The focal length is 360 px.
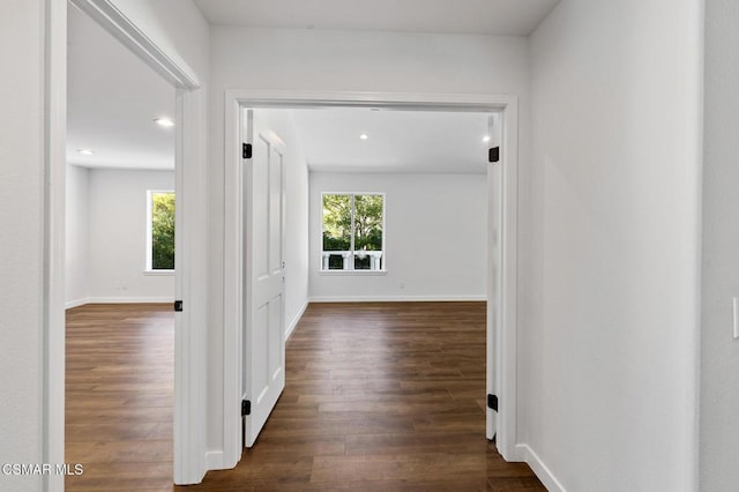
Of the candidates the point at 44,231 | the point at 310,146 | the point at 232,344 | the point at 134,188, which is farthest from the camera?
the point at 134,188

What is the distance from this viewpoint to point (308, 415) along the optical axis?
8.45 ft

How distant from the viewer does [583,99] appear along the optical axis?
1.63m

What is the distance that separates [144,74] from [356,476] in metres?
3.29

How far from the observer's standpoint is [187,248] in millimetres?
1885

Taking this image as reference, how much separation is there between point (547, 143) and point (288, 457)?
2.27m

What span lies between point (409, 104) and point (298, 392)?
232 cm

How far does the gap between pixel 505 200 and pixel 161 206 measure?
23.3 feet

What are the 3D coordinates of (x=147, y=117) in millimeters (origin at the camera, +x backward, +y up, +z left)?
(-4027, 1429, 2468)

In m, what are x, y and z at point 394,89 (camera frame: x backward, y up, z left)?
(-2.08, 0.90, -0.14)

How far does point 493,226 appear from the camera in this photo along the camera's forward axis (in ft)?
7.40

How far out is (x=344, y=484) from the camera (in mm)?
1875

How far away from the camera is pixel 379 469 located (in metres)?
2.00

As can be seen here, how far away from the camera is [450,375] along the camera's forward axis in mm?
3336

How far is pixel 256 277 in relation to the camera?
2.30m

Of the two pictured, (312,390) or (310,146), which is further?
(310,146)

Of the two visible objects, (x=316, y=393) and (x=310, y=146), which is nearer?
(x=316, y=393)

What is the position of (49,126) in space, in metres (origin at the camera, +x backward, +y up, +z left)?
(-0.95, 0.31, 0.84)

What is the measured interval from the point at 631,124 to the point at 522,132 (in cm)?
81

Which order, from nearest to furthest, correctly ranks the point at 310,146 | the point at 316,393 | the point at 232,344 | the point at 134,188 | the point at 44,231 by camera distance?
the point at 44,231 < the point at 232,344 < the point at 316,393 < the point at 310,146 < the point at 134,188

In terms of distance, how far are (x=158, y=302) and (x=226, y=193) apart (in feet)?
20.2

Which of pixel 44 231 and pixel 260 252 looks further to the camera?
pixel 260 252

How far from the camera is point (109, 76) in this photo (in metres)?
2.94
